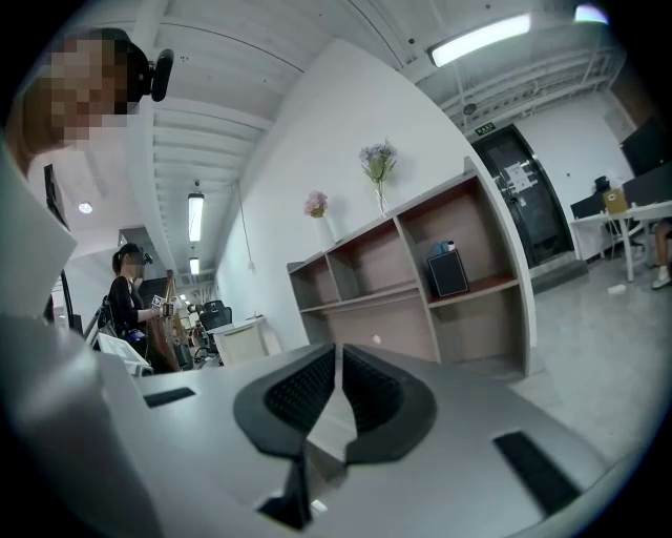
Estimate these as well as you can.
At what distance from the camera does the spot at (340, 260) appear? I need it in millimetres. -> The camera is 662 millimetres from the spot at (340, 260).
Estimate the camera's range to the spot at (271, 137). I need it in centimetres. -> Its depth is about 116.8 centimetres.
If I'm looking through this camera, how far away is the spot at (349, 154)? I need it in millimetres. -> 681 millimetres or so.
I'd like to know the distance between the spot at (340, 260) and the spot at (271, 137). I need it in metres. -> About 1.428 metres apart.
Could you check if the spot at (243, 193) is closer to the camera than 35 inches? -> No
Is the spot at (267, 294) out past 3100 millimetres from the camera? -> No
